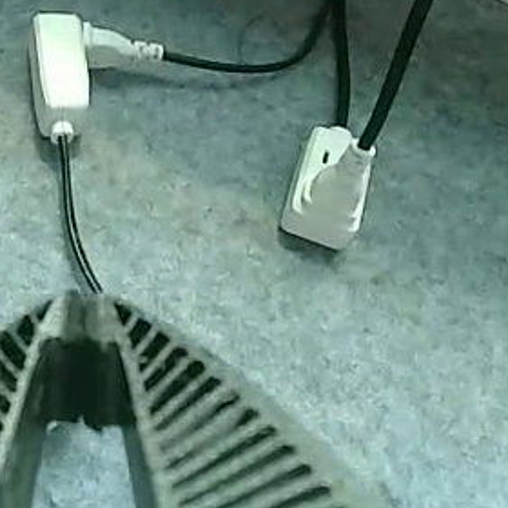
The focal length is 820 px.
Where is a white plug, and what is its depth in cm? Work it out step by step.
Position in the image: (332, 176)
Edges: (313, 242), (350, 132)
Apparent size = √((350 − 313)² + (242 − 132)²) = 116 px
True size ≈ 5.1 cm
Distance = focal length × true size / apparent size = 820 × 5.1 / 116 = 36.1 cm
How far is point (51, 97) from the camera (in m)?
0.348
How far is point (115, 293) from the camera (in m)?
0.332
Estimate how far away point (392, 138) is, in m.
0.398
